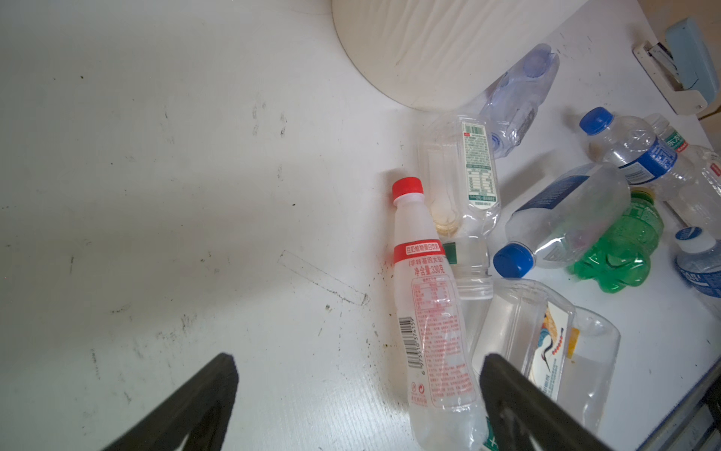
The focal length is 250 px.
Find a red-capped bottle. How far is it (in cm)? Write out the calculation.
Position in the image: (432, 312)
Endpoints: (397, 319), (461, 311)
Span in pixels = √((461 - 397)² + (319 - 311)²) = 64 px
Real span ≈ 5.0 cm
Distance from the camera = focal length × real span / span in pixels = 250 × 5.0 / 64 = 19.5 cm
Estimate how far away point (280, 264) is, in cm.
21.7
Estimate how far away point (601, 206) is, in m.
0.259
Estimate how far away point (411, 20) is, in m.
0.206
